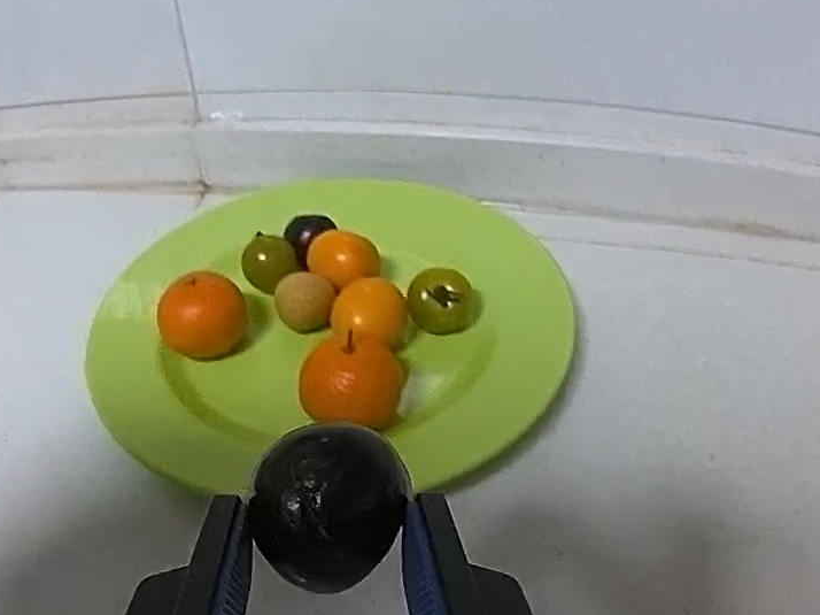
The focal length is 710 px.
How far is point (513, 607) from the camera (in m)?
0.088
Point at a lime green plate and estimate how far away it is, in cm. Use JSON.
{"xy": [198, 423], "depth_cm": 27.6}
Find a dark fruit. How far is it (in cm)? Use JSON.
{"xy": [325, 516], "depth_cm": 10.9}
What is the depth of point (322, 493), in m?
0.110
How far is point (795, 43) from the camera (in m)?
0.293
